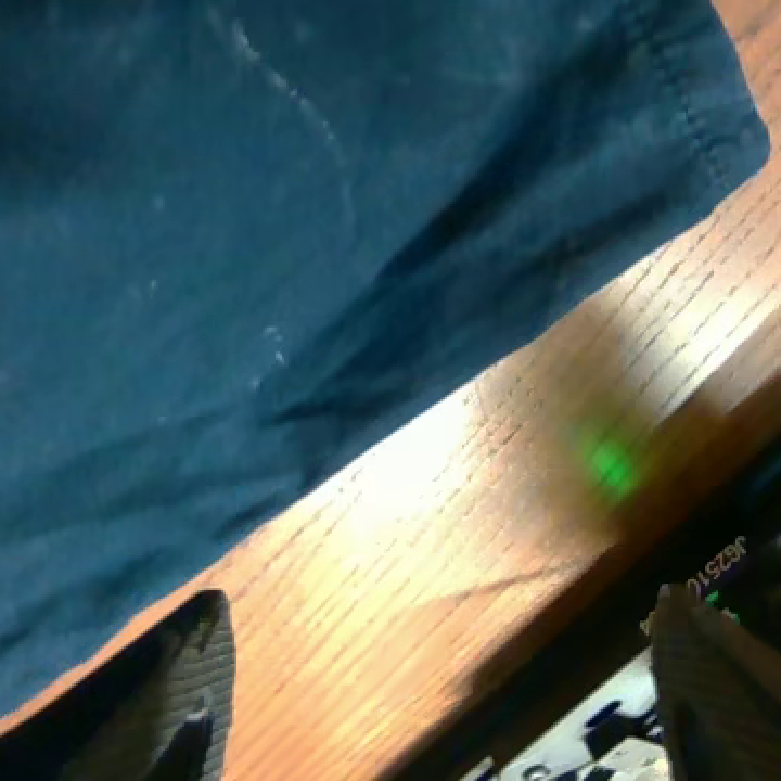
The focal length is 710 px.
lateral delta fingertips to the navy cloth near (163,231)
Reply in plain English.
Roughly 5.4 centimeters left for the navy cloth.
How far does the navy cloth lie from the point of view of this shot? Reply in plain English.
It's 13.8 centimeters away.
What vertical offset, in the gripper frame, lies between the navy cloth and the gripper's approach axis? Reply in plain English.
That's 4.2 centimeters up, gripper frame.
